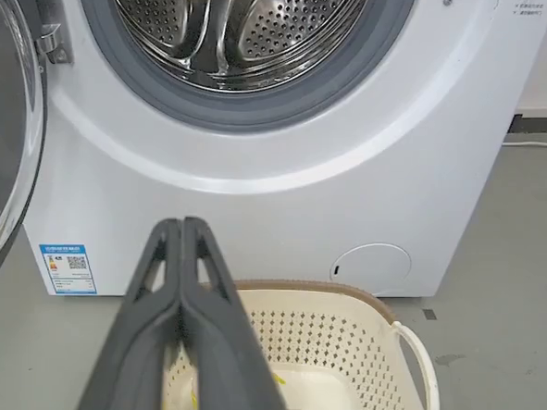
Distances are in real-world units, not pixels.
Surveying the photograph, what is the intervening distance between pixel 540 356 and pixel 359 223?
1.120 feet

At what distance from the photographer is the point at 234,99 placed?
21.28 inches

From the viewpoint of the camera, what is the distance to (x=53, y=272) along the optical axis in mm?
640

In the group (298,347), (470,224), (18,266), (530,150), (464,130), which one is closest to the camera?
(464,130)

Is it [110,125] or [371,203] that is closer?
[110,125]

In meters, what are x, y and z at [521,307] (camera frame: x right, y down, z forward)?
(0.387, 0.164, 0.785)

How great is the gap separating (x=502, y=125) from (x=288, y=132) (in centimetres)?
23.9

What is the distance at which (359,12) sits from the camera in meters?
0.496

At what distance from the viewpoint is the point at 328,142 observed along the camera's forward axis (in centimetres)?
56.5

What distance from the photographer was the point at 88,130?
51.1 centimetres

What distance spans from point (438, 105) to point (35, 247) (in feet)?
1.819

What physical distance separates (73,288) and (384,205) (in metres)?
0.474

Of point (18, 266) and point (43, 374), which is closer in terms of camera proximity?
point (43, 374)

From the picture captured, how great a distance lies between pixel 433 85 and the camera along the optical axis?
1.740 feet

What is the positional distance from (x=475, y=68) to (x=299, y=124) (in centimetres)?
18.9

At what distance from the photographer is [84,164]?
20.88 inches

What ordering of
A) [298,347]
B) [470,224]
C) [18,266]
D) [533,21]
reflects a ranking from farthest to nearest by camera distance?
[470,224] → [18,266] → [298,347] → [533,21]

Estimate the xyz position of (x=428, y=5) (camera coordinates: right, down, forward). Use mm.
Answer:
(152, -202, 482)

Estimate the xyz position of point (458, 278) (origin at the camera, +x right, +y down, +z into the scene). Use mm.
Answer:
(305, 124, 823)

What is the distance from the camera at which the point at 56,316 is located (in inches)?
26.73

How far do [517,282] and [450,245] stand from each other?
9.23 inches

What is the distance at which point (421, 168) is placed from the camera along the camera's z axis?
1.912ft

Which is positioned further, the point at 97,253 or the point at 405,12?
the point at 97,253
